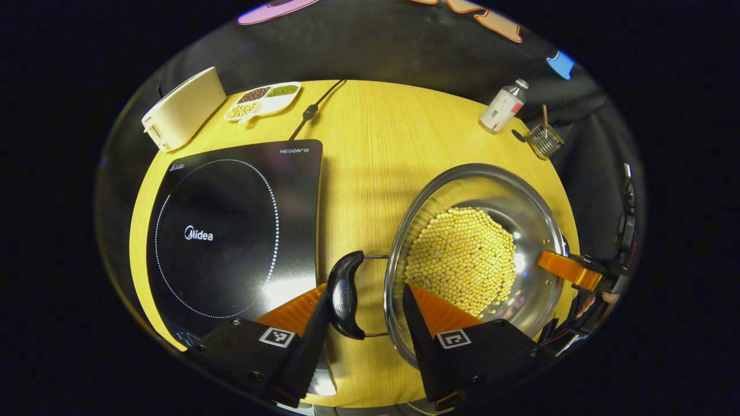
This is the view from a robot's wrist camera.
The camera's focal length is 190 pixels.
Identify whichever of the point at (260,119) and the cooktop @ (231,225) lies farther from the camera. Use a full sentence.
As for the point at (260,119) and the cooktop @ (231,225), the farther away is the point at (260,119).
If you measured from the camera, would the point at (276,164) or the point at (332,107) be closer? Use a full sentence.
Between the point at (276,164) and the point at (332,107), the one that comes first in depth is the point at (276,164).
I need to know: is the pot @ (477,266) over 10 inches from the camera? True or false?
False.
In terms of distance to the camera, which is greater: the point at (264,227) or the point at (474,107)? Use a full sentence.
Between the point at (264,227) and the point at (474,107), the more distant from the lens is the point at (474,107).
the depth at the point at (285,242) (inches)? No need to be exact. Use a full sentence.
The point at (285,242) sits 6 inches from the camera.
